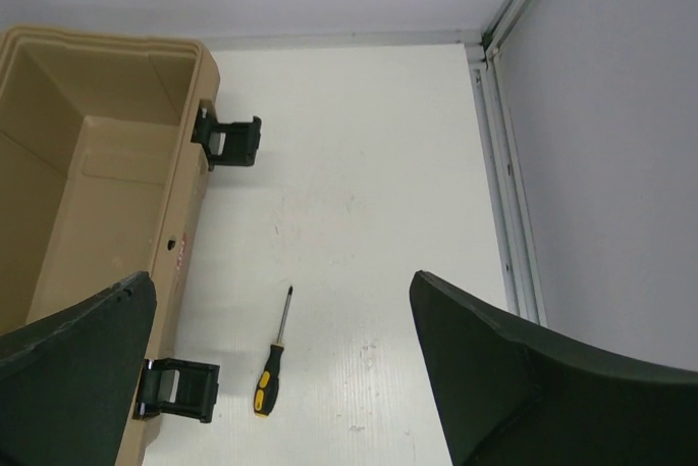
Which way, and how far, should the hand shift sideways to be centered on the screwdriver @ (269, 379)? I need it in inches. Digits only. Positive means right. -0.8
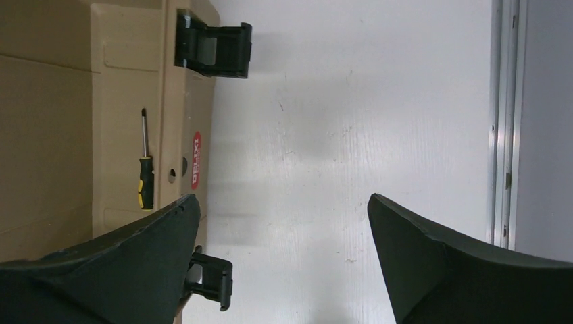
Which way, and how far, should the hand shift sideways to be centered on the red DELIXI label @ (197, 134)? I need it in inches. Digits only. Positive means right. -4.5
